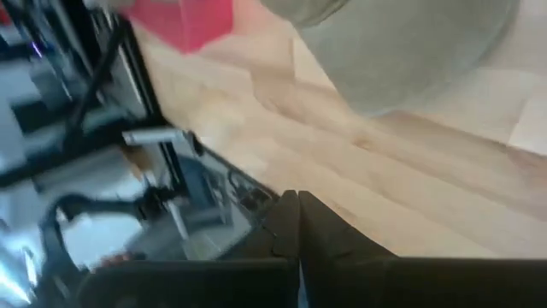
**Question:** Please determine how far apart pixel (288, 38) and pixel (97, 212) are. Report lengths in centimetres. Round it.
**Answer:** Estimated: 79 centimetres.

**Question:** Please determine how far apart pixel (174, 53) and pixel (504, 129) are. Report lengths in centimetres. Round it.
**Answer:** Estimated: 49 centimetres.

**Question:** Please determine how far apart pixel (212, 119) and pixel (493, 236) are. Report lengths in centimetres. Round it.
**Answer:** Estimated: 42 centimetres.

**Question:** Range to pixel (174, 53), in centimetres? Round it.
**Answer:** 50 centimetres, roughly.

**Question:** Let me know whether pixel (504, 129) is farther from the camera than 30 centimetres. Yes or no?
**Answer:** No

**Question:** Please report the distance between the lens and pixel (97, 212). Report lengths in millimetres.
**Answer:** It's roughly 802 millimetres from the lens.

